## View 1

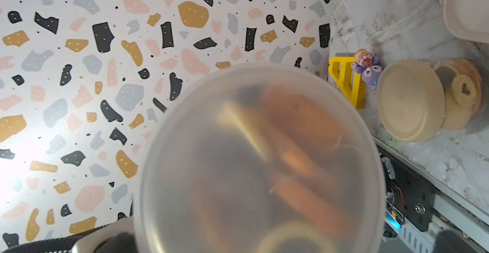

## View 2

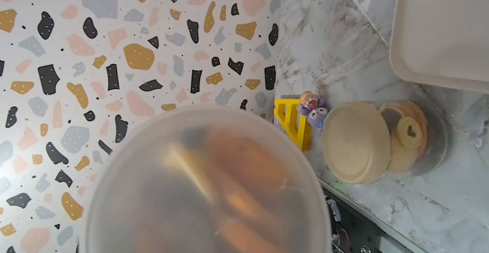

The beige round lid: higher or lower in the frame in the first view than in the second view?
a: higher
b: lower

a

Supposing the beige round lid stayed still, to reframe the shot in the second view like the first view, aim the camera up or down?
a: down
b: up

a

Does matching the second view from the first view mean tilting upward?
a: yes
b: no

a

